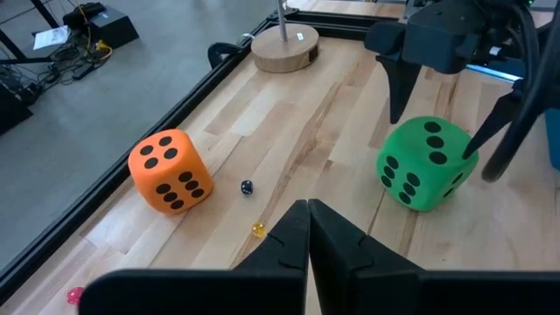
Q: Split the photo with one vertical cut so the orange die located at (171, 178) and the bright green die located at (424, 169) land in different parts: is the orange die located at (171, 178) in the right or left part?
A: left
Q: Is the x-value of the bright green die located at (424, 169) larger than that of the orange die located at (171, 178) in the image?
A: yes
